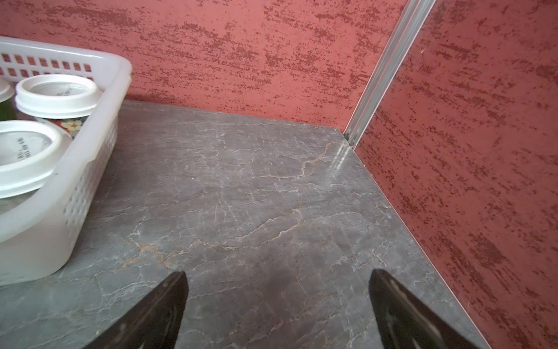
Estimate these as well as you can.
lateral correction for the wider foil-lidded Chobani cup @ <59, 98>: Left.
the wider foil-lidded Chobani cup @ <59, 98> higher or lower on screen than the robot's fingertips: Higher.
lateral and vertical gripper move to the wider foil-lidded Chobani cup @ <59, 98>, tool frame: Left: 0.23 metres, then up: 0.06 metres.
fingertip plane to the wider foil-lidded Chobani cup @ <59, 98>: 0.15 metres.
